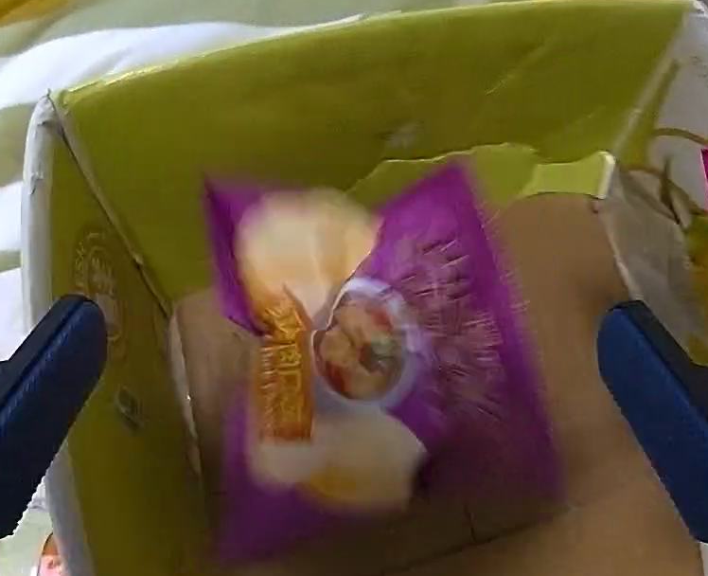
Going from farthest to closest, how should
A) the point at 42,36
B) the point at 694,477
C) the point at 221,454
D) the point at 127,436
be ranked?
the point at 42,36 → the point at 221,454 → the point at 127,436 → the point at 694,477

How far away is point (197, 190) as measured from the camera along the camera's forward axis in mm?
203

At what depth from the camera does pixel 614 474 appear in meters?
0.245

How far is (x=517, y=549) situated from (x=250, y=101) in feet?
0.697

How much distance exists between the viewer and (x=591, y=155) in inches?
10.46

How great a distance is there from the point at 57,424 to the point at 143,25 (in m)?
0.509

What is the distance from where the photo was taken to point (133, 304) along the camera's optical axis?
20.9cm

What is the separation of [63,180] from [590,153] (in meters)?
0.232

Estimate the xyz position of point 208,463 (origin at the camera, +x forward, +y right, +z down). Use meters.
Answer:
(0.237, -0.060, 0.077)

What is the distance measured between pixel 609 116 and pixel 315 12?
1.281 ft

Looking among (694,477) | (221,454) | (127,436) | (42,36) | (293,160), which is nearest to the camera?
(694,477)

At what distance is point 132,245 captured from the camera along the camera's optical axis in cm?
21.5

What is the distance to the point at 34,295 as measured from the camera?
0.444 feet

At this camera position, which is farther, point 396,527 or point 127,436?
point 396,527

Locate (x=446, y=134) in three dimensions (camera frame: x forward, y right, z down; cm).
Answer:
(22.0, 3.6, -5.9)

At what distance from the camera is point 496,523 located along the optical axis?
0.237 meters

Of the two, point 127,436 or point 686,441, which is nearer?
point 686,441

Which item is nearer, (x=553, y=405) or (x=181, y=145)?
(x=181, y=145)

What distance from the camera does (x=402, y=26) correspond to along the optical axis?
17.2cm

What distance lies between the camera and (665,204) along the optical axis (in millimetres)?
234

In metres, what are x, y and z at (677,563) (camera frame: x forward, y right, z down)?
(0.232, 0.151, 0.144)

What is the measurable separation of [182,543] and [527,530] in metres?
0.142

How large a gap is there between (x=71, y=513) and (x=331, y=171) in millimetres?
148
